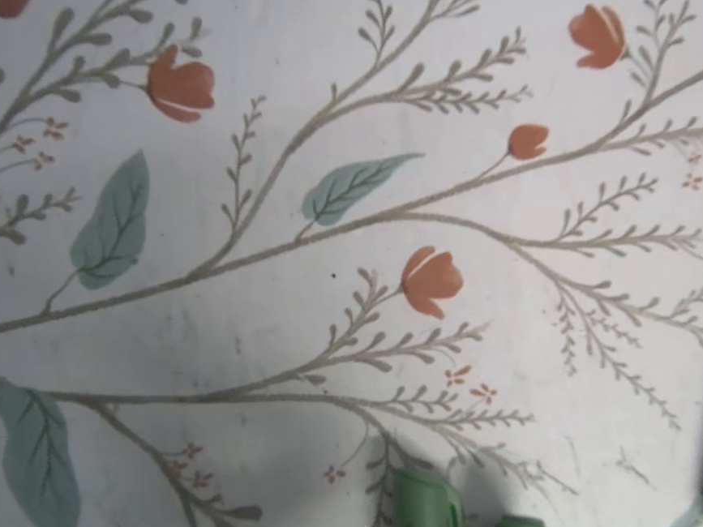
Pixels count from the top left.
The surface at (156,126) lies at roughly 14 cm from the camera.
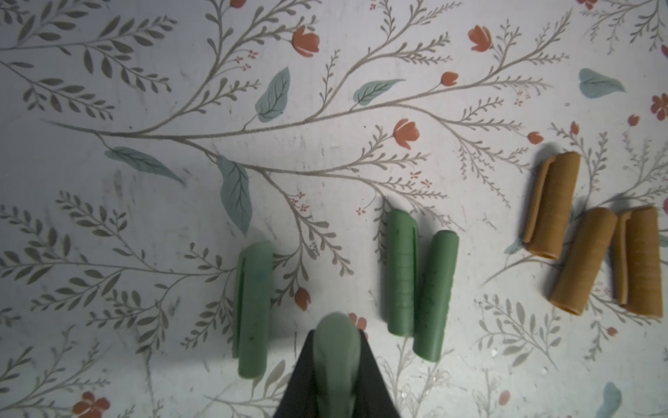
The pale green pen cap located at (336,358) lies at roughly 7 cm from the camera.
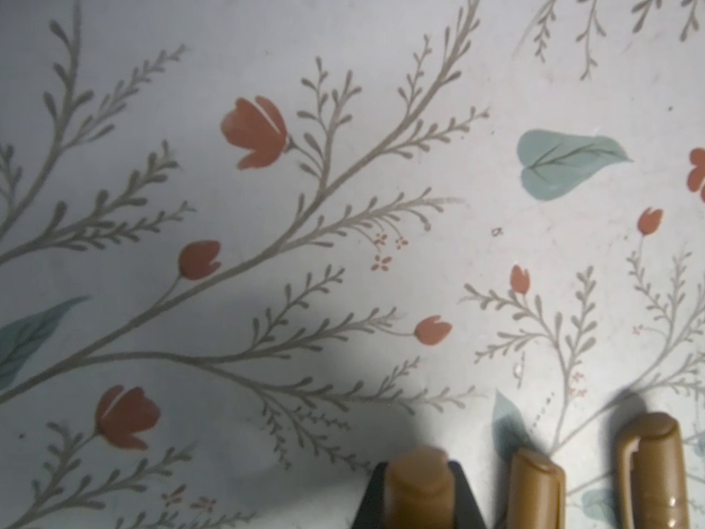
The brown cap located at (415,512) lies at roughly 7 cm from the camera.
